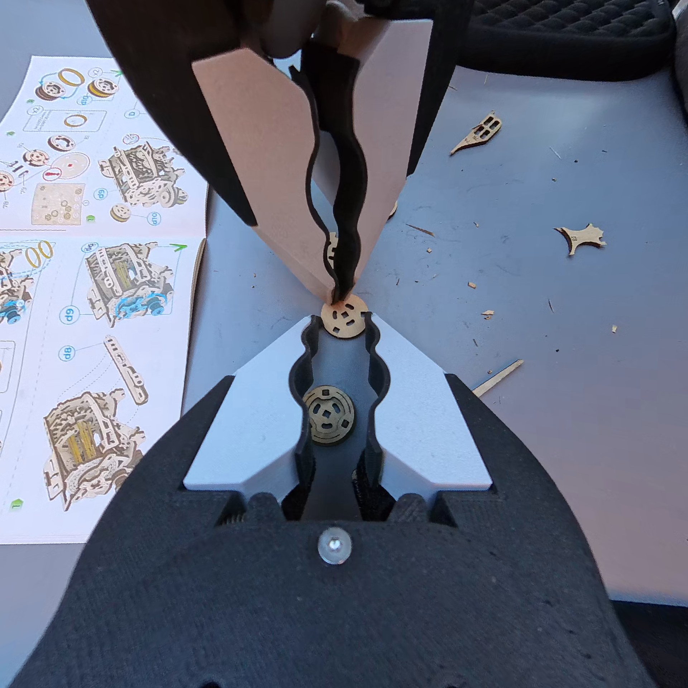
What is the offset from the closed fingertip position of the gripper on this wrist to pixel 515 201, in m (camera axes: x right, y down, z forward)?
(0.108, -0.075, 0.028)

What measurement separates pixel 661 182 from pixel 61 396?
1.215 feet

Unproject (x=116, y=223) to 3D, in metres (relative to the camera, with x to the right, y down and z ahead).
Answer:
(-0.132, -0.070, 0.167)

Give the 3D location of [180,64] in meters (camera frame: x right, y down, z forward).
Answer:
(-0.035, -0.060, 0.062)

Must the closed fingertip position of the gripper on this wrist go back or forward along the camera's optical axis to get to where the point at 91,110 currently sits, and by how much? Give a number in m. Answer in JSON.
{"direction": "forward", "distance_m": 0.041}

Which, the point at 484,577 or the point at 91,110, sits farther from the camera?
the point at 91,110

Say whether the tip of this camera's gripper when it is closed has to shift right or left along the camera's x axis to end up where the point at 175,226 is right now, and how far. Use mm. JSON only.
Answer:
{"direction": "left", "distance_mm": 97}

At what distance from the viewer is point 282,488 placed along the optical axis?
72 mm

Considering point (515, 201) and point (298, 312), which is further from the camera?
point (515, 201)

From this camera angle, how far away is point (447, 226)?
0.574 feet

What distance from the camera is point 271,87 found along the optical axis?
0.233ft

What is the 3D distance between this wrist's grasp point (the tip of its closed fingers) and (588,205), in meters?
0.172

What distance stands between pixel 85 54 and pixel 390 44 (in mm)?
274

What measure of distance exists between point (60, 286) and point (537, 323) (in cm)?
25.6

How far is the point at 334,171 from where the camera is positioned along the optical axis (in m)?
0.120

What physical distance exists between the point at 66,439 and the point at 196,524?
12.8 cm

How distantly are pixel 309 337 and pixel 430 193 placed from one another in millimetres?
130

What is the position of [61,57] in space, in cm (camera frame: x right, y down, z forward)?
(-20.4, -20.7, 20.8)

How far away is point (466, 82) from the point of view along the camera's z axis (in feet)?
0.691

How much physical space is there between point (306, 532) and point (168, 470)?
37 millimetres

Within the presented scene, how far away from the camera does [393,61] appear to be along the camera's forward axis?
79mm

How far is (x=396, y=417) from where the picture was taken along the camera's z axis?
0.079 metres

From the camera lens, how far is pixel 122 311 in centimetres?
15.0

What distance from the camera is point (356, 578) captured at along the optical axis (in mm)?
46

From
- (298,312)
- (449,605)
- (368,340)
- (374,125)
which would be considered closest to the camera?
(449,605)

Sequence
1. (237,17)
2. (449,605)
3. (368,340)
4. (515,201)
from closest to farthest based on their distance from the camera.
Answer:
(449,605) < (237,17) < (368,340) < (515,201)

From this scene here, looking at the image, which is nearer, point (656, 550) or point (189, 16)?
point (189, 16)
